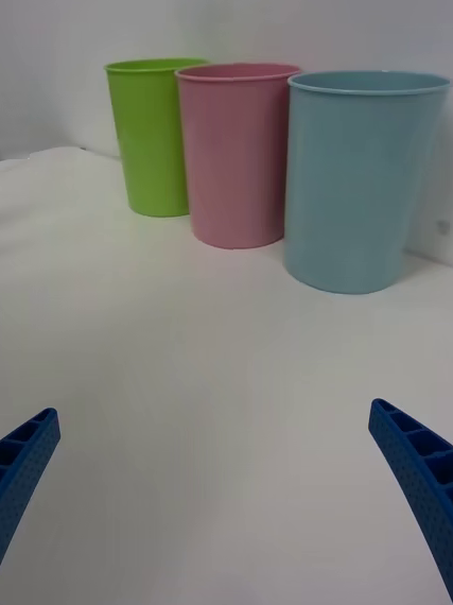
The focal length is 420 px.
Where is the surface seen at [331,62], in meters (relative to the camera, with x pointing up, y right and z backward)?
(0.314, 0.137, -0.542)

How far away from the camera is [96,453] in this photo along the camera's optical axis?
32.3 cm

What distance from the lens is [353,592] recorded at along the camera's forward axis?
0.806 ft

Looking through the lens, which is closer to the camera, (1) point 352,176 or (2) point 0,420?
(2) point 0,420

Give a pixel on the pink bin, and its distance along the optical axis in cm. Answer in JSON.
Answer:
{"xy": [236, 158], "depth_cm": 52.1}

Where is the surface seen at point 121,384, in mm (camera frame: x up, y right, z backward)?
(-76, -97, -383)

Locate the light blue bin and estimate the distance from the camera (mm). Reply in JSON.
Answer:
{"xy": [359, 188], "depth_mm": 425}

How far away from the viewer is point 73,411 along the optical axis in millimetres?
357

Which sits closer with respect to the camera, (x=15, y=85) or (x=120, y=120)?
(x=120, y=120)

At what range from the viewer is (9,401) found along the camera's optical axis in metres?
0.365

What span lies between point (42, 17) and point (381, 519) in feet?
3.781

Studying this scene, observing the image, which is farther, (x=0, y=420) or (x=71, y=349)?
(x=71, y=349)

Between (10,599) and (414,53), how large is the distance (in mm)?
622

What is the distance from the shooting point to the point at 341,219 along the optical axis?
450 mm

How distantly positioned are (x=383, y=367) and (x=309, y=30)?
445mm

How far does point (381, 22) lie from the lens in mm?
485

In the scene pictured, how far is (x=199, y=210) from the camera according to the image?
59.0 cm

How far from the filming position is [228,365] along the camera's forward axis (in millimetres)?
402

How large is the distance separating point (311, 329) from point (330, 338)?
22 mm
